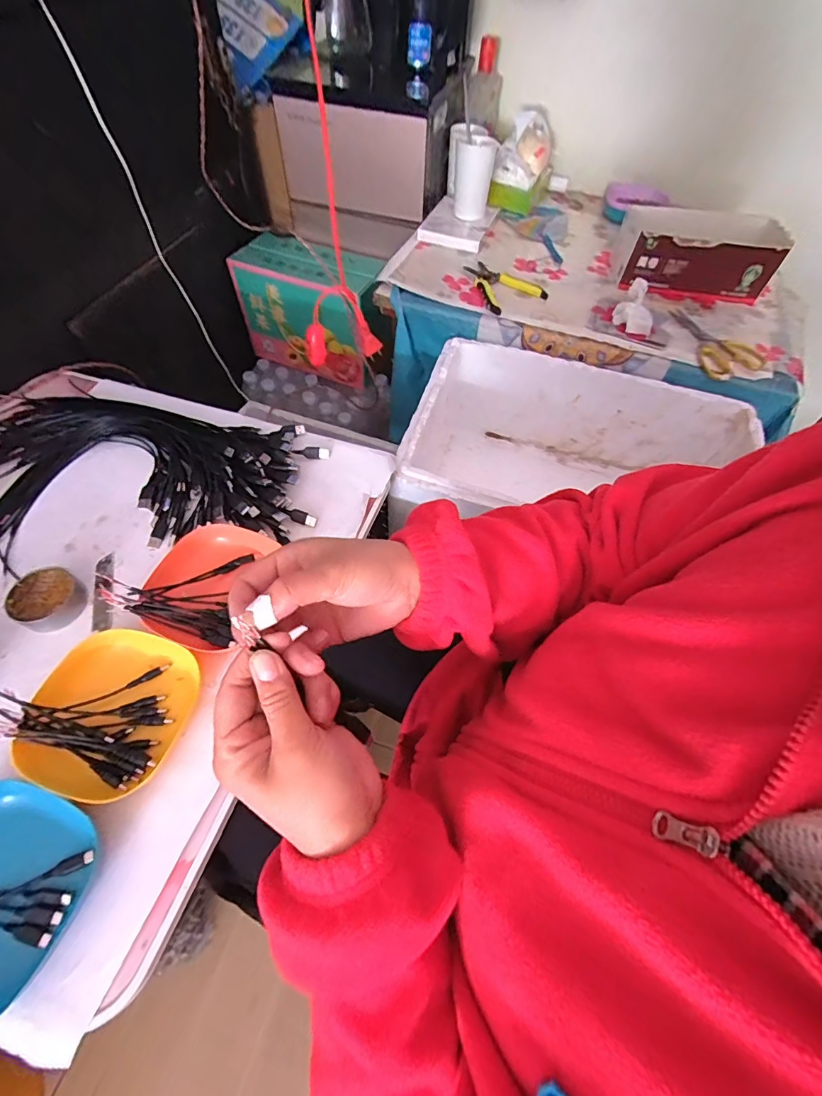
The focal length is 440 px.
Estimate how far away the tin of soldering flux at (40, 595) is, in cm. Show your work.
Opposite edges: (4, 599), (87, 599)
True span parallel to the image plane ≈ 8.9 cm
Span in pixels = 87 - 4 = 83 px
Depth = focal length × true span / span in pixels = 440 × 8.9 / 83 = 47.2 cm
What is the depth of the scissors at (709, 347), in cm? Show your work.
Opposite edges: (669, 313), (766, 365)
True span parallel to the image plane ≈ 18.7 cm
Span in pixels = √((766 - 669)² + (365 - 313)²) = 110 px
Depth = focal length × true span / span in pixels = 440 × 18.7 / 110 = 74.8 cm
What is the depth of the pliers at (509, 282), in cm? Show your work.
Opposite edges: (463, 267), (546, 300)
True span parallel to the image plane ≈ 16.7 cm
Span in pixels = √((546 - 463)² + (300 - 267)²) = 89 px
Depth = focal length × true span / span in pixels = 440 × 16.7 / 89 = 82.6 cm
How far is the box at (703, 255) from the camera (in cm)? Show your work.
Opposite edges: (617, 244), (784, 261)
True span parallel to the image plane ≈ 31.3 cm
Span in pixels = √((784 - 617)² + (261 - 244)²) = 168 px
Depth = focal length × true span / span in pixels = 440 × 31.3 / 168 = 82.0 cm
